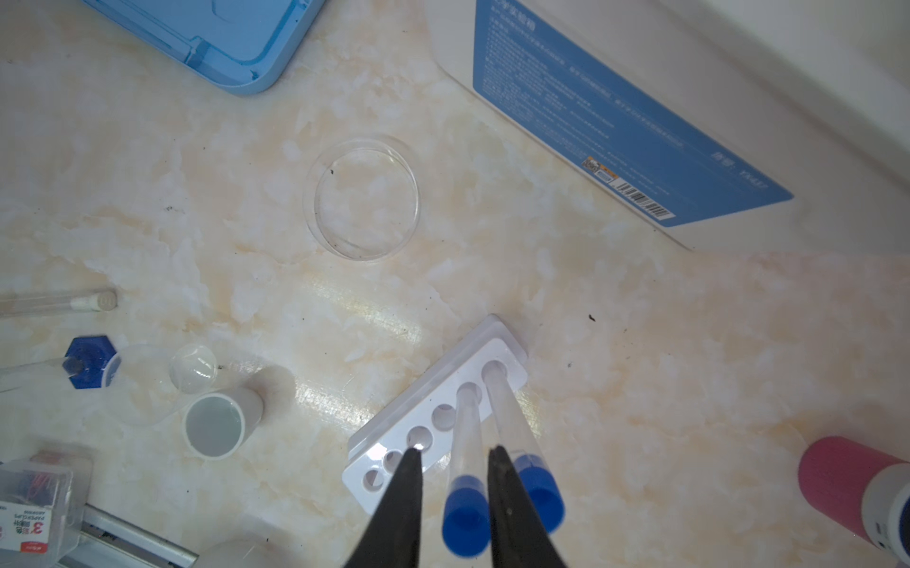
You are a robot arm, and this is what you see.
[request] What does the arm have to do, in the gripper's frame, to bring its fingertips to the petri dish at [361, 194]?
(A) left: 7.2 cm, up: 3.1 cm, forward: 20.7 cm
(B) right: 7.2 cm, down: 3.1 cm, forward: 20.7 cm
(C) right: 7.2 cm, up: 3.1 cm, forward: 20.7 cm
(D) left: 7.2 cm, down: 3.1 cm, forward: 20.7 cm
[reply] A
[request] gripper to the test tube at [551, 503]: go left or go right?
(A) left
(B) right
[reply] B
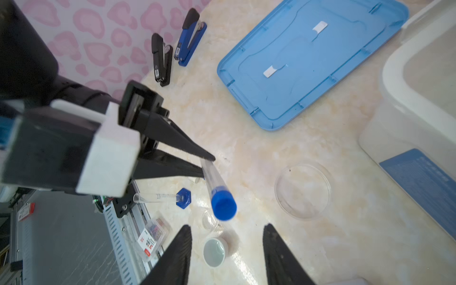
[request] What does the arm have to do, in the gripper's frame, to bring its fingertips to the white bin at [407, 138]?
(A) left: 18.6 cm, up: 1.9 cm, forward: 8.4 cm
(B) right: 18.6 cm, up: 1.9 cm, forward: 8.4 cm
[reply] B
[request] gripper to the petri dish at [303, 181]: go left or go right?
(A) left
(B) right
[reply] B
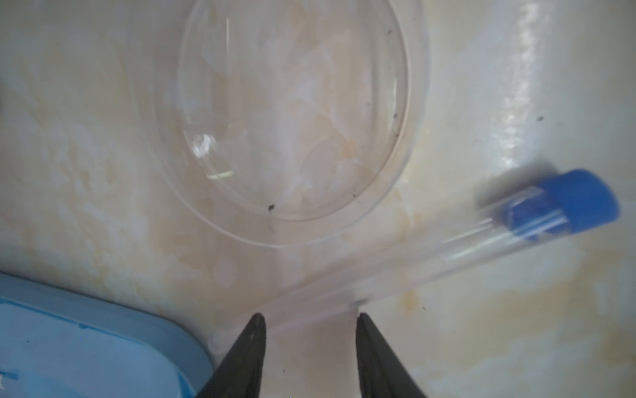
[request] What does the arm have to do, in the gripper's frame, to bring its fingertips to the petri dish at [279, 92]?
(A) left: 1.0 cm, up: 8.4 cm, forward: 2.7 cm
(B) left: 1.0 cm, down: 8.4 cm, forward: 2.7 cm
[reply] A
